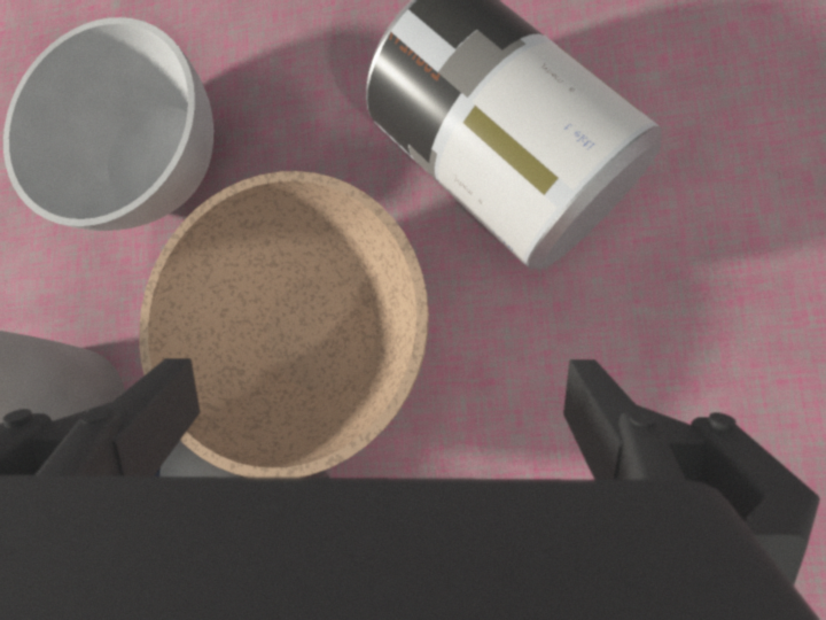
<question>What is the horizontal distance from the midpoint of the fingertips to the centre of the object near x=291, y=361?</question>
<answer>roughly 0.071 metres</answer>
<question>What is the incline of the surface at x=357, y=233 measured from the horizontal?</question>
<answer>roughly 57 deg</answer>
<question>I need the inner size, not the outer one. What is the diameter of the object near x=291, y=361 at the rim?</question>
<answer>roughly 0.121 metres</answer>
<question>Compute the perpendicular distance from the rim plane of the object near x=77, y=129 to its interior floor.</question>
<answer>roughly 0.044 metres</answer>
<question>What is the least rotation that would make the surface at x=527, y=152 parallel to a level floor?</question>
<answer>roughly 22 deg</answer>
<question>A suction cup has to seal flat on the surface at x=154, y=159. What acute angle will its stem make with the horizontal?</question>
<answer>roughly 90 deg</answer>
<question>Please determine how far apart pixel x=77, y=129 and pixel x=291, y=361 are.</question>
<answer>roughly 0.183 metres</answer>
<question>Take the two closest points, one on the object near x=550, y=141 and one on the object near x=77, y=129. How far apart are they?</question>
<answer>roughly 0.083 metres</answer>
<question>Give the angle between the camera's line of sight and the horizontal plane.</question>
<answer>roughly 76 deg</answer>
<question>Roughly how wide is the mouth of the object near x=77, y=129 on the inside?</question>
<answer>roughly 0.102 metres</answer>
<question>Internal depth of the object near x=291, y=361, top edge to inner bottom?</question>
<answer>roughly 0.052 metres</answer>
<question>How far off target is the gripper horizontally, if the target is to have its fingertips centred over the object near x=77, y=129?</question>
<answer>roughly 0.212 metres</answer>
